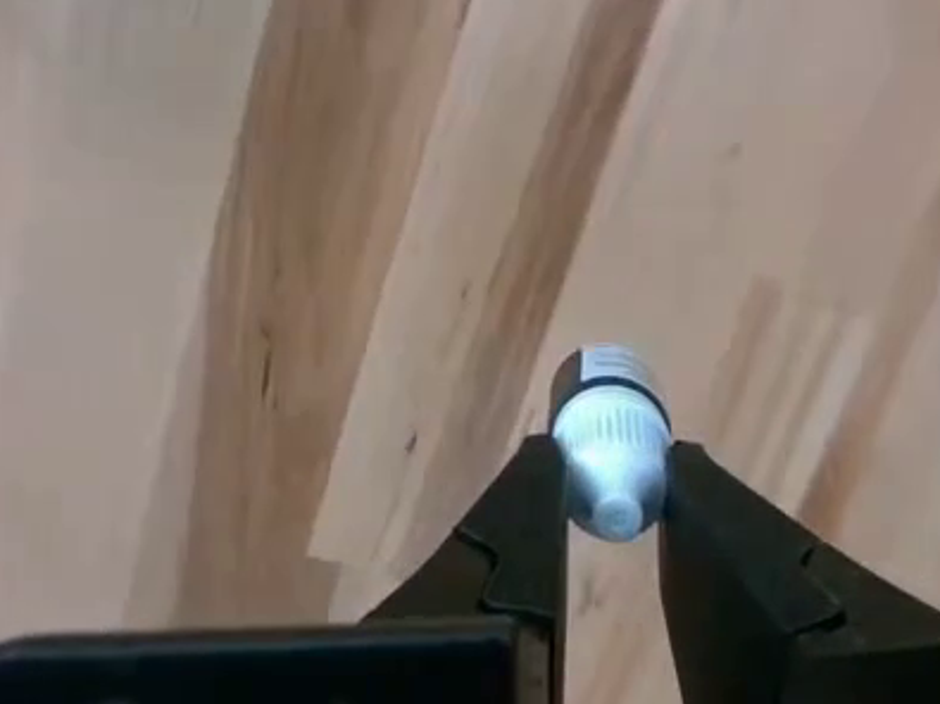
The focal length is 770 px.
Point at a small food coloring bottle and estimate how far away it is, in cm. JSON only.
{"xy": [610, 419], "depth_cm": 10.4}
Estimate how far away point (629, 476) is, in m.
0.10
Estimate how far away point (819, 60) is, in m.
0.20
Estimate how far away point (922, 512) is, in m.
0.24
